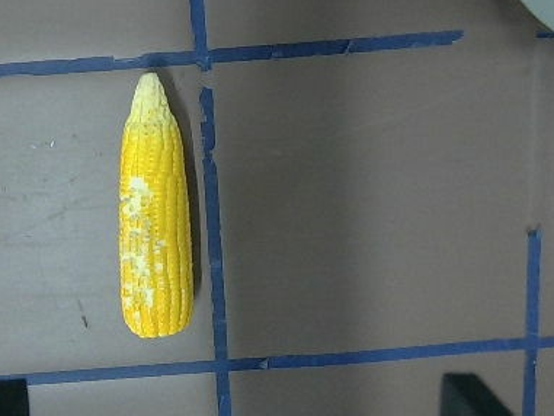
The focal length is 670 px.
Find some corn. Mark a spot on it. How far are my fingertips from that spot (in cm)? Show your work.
Where the fingertips would meet: pixel (228, 392), depth ≈ 16.0 cm
Corn: pixel (154, 243), depth ≈ 46.5 cm
Ahead = object depth - fingertip depth = 46.5 - 16.0 = 30.5 cm
Right of the fingertips ≈ -2.9 cm
Down from the fingertips ≈ 0.8 cm
Straight-line distance = √(ahead² + right² + down²) = √(30.5² + (-2.9)² + 0.8²) = 30.6 cm
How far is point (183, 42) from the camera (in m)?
0.479
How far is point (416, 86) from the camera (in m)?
0.485
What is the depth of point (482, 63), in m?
0.482
